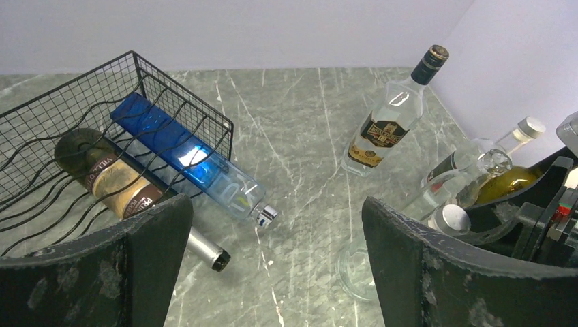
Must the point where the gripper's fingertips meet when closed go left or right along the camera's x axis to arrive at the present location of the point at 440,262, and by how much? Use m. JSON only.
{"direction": "right", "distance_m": 0.044}

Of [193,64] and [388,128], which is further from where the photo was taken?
[193,64]

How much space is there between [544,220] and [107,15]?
660 millimetres

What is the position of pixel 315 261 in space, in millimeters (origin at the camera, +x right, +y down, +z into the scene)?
(46, 158, 485)

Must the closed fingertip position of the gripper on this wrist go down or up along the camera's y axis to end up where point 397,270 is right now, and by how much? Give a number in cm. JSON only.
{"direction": "down", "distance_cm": 1.9}

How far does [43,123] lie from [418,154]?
74.7cm

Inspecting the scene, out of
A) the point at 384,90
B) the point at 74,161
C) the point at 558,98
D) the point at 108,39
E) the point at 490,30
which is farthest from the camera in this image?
the point at 490,30

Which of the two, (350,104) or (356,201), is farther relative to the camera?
(350,104)

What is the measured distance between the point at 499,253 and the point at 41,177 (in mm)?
595

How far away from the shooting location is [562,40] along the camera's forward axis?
598 millimetres

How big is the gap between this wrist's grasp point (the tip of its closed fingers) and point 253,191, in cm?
29.5

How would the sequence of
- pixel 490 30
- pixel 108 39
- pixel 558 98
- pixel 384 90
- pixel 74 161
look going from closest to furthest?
pixel 74 161
pixel 384 90
pixel 108 39
pixel 558 98
pixel 490 30

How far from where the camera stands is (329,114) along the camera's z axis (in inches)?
26.91

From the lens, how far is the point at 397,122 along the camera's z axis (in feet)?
1.543

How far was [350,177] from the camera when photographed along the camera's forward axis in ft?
1.962

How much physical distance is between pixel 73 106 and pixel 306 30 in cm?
49.7

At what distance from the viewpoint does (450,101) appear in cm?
84.9

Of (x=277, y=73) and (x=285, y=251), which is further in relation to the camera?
(x=277, y=73)

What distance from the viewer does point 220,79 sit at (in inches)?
26.05

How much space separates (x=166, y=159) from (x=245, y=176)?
0.123 m

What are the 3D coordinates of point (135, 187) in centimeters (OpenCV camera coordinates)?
(-20.4, 2.9, 39.2)

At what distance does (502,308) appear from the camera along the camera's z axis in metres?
0.055

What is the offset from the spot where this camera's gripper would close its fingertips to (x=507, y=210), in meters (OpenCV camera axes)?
(0.221, 0.027, 0.136)

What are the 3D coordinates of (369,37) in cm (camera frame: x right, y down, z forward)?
(20.7, -32.4, 74.3)

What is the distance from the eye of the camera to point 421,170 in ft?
2.155

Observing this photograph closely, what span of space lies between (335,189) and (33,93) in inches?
22.93

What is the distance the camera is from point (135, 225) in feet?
0.322
